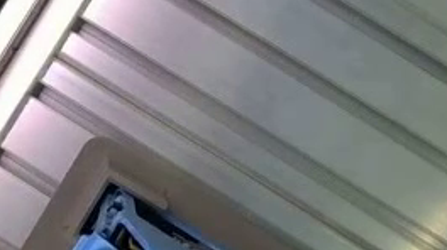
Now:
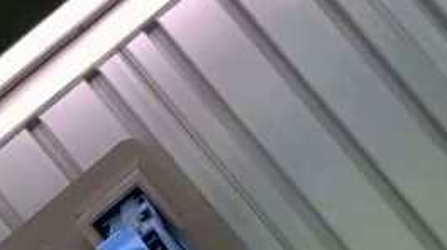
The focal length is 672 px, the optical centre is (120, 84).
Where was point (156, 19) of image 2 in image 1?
[81, 15]
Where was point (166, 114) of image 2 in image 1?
[121, 102]
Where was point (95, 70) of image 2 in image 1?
[39, 83]
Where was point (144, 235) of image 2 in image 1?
[112, 231]
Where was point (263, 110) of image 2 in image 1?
[211, 69]
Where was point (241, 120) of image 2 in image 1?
[194, 85]
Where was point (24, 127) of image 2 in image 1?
out of view
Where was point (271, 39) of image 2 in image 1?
out of view
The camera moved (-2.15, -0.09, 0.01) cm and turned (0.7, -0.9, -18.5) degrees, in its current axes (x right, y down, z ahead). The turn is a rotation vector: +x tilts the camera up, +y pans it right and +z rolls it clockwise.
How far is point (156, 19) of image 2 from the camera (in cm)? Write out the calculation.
Match in image 1: (81, 15)
Lens distortion: small
Corrected for the turn = (81, 15) rotated by (-0.7, 0.9, 18.5) degrees = (114, 16)
Parallax in x = 114 − 156 = -42 px
Pixels from centre = 114 − 120 = -6 px
Depth = (focal length × move right − pixels from centre × move ahead) / parallax = (672 × (-2.15) − (-6) × 0.01) / (-42) = (-1444.8 − (-0.06)) / (-42) = -1444.74 / (-42) = 34.4 cm
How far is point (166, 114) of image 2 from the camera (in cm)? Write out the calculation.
Match in image 1: (121, 102)
Lens distortion: small
Corrected for the turn = (121, 102) rotated by (-0.7, 0.9, 18.5) degrees = (124, 111)
Parallax in x = 124 − 166 = -42 px
Pixels from centre = 124 − 120 = 4 px
Depth = (focal length × move right − pixels from centre × move ahead) / parallax = (672 × (-2.15) − 4 × 0.01) / (-42) = (-1444.8 − 0.04) / (-42) = -1444.84 / (-42) = 34.4 cm
